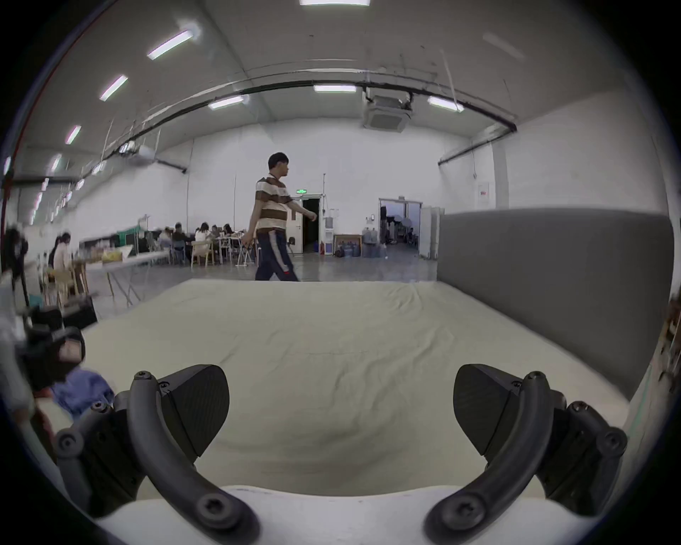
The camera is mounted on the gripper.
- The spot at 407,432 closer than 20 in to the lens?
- Yes
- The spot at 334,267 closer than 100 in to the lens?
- No
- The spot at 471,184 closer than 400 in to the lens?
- Yes
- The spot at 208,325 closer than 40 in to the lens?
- Yes
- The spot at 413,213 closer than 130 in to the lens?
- No
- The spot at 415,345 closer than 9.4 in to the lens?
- No
